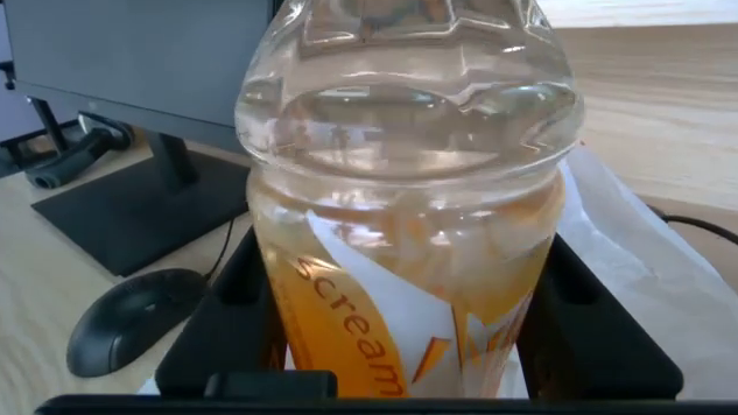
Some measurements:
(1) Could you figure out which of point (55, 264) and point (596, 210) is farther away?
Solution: point (55, 264)
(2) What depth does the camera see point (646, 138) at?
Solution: 325 mm
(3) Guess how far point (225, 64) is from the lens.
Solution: 222 mm
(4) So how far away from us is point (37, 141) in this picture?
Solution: 832 mm
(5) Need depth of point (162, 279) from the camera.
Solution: 257 mm
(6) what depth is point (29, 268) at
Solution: 315 mm
